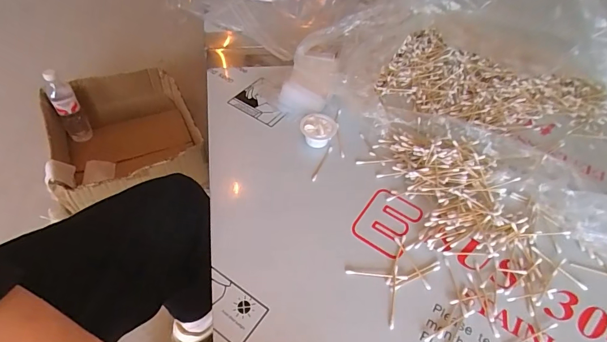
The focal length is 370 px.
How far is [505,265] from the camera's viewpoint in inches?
17.55

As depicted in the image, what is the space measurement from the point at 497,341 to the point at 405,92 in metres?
0.40

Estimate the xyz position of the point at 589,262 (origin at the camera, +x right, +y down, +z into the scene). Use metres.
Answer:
(0.358, 0.114, 0.458)

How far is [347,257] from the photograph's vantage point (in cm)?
44.1

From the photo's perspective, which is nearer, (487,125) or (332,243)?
(332,243)

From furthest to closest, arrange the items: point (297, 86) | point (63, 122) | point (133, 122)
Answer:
1. point (133, 122)
2. point (63, 122)
3. point (297, 86)

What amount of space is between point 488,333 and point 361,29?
491 mm

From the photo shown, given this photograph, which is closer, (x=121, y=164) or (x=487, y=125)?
(x=487, y=125)

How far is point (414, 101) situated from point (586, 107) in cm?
30.8

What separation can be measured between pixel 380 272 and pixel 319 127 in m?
0.22

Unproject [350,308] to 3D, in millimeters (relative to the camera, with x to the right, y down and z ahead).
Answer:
(51, 150, 397)

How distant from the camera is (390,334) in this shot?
1.269 ft

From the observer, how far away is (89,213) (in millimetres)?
416

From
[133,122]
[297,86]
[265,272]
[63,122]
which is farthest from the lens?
[133,122]

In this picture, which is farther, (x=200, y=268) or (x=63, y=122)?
(x=63, y=122)

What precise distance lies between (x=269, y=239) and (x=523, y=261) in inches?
12.33

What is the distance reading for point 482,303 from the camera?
0.41 metres

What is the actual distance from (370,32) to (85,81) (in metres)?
0.87

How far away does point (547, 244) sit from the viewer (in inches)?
18.22

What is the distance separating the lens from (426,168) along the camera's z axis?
19.91 inches

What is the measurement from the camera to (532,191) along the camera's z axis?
0.51 metres

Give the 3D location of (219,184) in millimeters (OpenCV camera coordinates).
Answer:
(-114, 19, 498)

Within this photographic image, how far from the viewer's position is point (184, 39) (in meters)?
1.43
